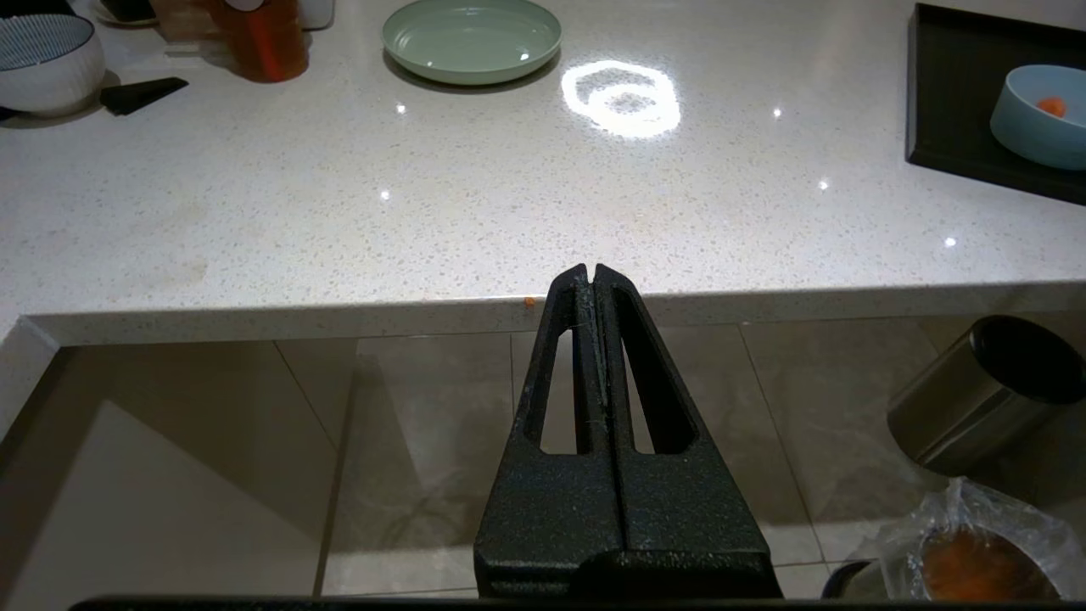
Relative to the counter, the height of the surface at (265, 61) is 23 mm.
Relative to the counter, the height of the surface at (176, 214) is 0 mm.
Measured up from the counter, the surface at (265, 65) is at 19 mm.
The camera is 301 mm above the counter.
